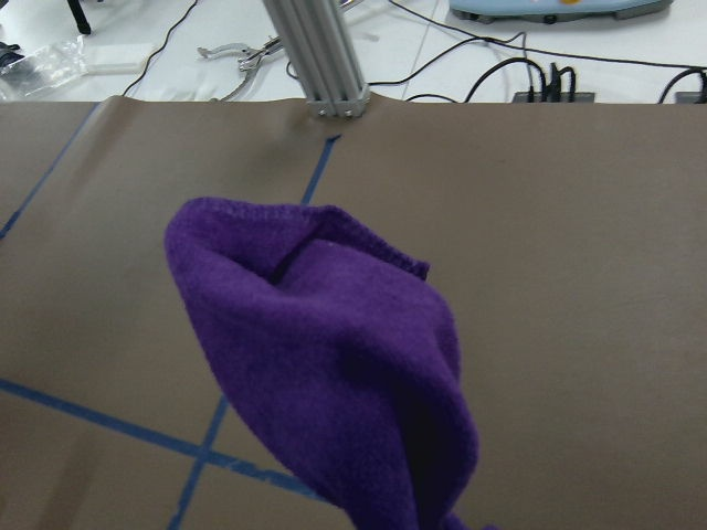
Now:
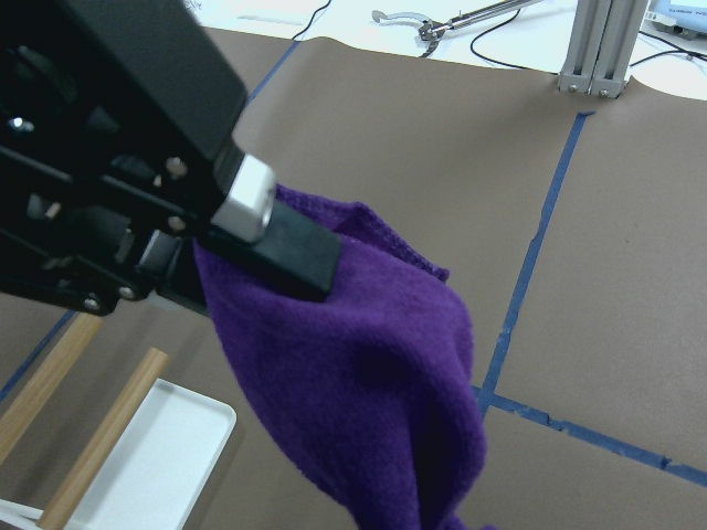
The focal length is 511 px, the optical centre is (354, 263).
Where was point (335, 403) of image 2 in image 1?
moved
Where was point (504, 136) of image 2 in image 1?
[259, 175]
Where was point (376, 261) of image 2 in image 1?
moved
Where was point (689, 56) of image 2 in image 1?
[485, 42]
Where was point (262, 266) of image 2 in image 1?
moved
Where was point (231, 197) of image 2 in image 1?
out of view
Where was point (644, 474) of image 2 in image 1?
[323, 517]
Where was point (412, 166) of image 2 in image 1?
hidden
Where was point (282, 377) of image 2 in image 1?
moved
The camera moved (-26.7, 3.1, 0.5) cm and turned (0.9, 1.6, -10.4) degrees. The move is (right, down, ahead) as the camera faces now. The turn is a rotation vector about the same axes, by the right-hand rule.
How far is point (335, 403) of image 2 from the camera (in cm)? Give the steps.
Same point in image 1: it moved, so can't triangulate
Estimated depth ~ 13.8 cm
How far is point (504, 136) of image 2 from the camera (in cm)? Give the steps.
Same point in image 1: (259, 175)
Lens distortion: small
With the camera's turn undone = (259, 175) rotated by (-0.9, -1.6, 10.4) degrees = (261, 166)
Shift in x = 261 - 504 = -243 px
Pixels from centre = 261 - 354 = -93 px
Depth = (focal length * move right - pixels from centre * move ahead) / shift = (511 * (-26.7) - (-93) * 0.5) / (-243) = (-13643.7 - (-46.5)) / (-243) = -13597.2 / (-243) = 56.0 cm
